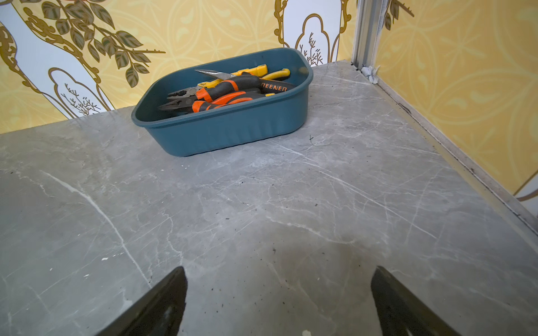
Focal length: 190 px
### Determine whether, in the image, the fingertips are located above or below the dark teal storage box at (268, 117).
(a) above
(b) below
(b)

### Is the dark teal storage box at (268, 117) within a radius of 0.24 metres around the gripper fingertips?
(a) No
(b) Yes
(b)

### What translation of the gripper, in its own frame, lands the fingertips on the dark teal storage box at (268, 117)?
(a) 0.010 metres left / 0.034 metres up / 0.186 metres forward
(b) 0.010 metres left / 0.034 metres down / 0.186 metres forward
(a)

